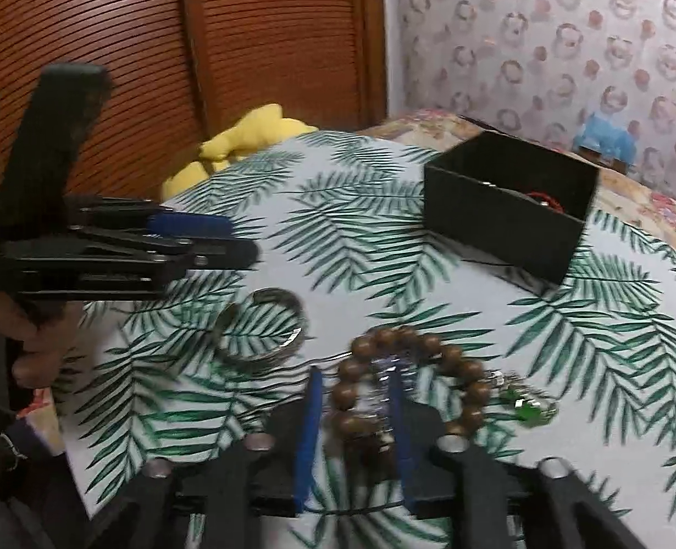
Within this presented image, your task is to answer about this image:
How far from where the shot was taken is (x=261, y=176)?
1.309 feet

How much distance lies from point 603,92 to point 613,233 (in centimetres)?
184.1

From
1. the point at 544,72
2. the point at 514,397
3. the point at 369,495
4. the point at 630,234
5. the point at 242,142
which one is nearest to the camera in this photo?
the point at 369,495

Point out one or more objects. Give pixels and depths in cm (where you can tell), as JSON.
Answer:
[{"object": "green pendant", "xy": [530, 411], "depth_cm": 14.7}, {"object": "bangle", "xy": [261, 331]}, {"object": "slatted wooden wardrobe", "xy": [165, 51], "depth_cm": 70.3}, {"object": "brown bead bracelet", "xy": [406, 381]}]

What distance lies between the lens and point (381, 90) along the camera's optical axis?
2116mm

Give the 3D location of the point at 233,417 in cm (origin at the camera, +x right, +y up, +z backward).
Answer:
(-5.8, -7.8, -16.8)

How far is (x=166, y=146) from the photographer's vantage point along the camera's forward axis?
0.848 metres

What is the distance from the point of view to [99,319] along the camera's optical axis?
239 mm

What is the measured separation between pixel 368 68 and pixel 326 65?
25.1 cm

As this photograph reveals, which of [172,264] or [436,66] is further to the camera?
[436,66]

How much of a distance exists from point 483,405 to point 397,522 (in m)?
0.072

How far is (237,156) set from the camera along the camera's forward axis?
2.345 ft

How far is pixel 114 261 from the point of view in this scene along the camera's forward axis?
11.9cm

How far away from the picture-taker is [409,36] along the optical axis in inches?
73.21

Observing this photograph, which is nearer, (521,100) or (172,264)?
(172,264)

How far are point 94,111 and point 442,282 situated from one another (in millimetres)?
250

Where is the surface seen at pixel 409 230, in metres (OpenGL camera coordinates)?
(0.059, 0.037, -0.278)

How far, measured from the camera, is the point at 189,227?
21.5 centimetres
